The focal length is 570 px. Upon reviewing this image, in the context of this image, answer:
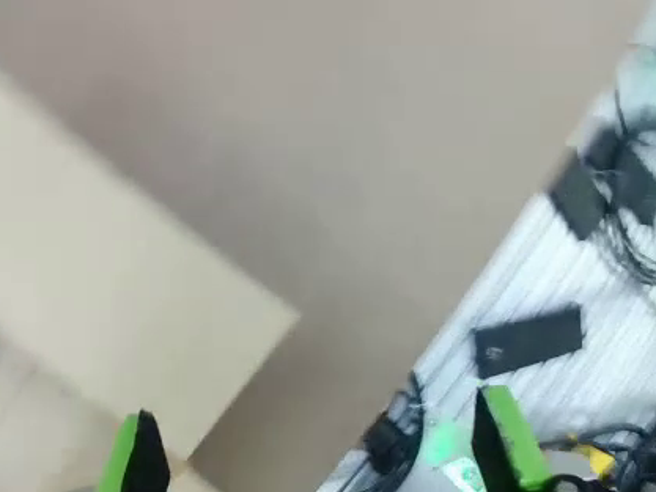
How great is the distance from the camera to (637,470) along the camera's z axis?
0.641 meters

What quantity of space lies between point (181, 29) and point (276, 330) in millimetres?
256

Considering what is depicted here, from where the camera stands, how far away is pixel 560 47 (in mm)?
491

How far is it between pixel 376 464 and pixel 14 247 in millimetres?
450

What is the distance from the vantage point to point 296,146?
45.0 cm

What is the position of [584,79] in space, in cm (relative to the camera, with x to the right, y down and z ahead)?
(24.9, -16.0, 49.8)

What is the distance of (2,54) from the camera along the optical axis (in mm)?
398

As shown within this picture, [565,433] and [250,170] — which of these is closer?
[250,170]

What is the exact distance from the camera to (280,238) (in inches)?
17.78

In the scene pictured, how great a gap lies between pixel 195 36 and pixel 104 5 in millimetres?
83

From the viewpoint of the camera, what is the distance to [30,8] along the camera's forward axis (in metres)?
0.400

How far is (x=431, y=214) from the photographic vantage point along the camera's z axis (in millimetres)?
475

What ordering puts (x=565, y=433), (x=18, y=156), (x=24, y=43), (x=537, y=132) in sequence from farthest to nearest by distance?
(x=565, y=433) → (x=537, y=132) → (x=24, y=43) → (x=18, y=156)

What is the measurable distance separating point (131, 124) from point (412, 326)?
28.4cm

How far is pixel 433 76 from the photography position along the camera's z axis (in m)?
0.468

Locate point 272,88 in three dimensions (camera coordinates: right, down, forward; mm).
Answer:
(-43, -126, 443)

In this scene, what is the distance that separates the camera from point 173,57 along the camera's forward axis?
42.7 cm

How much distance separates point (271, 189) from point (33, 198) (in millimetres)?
191

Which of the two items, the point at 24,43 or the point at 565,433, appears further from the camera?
the point at 565,433

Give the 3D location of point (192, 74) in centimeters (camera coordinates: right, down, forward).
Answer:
(-10.6, -13.7, 43.0)

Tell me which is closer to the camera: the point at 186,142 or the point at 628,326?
the point at 186,142

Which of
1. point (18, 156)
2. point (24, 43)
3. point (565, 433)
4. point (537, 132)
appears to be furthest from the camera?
point (565, 433)

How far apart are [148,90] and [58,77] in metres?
0.076
